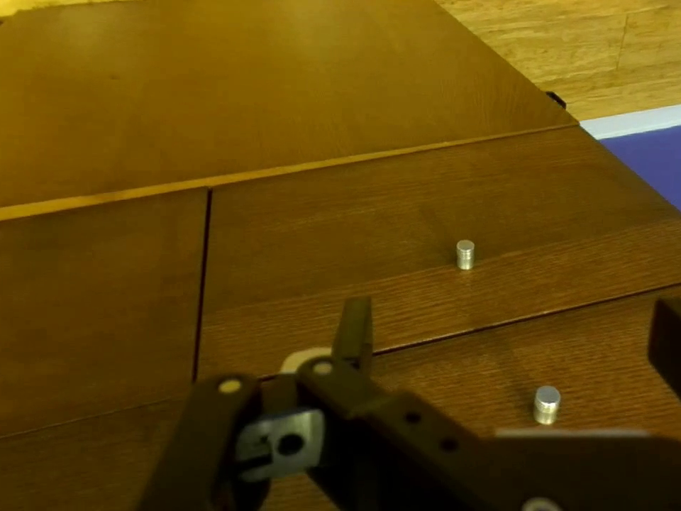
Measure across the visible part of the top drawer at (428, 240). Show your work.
Real span ≈ 34.5 cm
Edge pixels: (205, 288), (656, 193)
Span in pixels = sqrt((656 - 205)^2 + (288 - 193)^2) = 461 px
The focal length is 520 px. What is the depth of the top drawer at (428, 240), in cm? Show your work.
Distance = focal length * real span / span in pixels = 520 * 34.5 / 461 = 38.9 cm
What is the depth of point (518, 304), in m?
0.325
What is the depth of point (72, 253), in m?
0.381
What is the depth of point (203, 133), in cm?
52.6
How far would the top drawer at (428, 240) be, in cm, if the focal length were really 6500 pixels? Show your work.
Distance = focal length * real span / span in pixels = 6500 * 34.5 / 461 = 486.4 cm
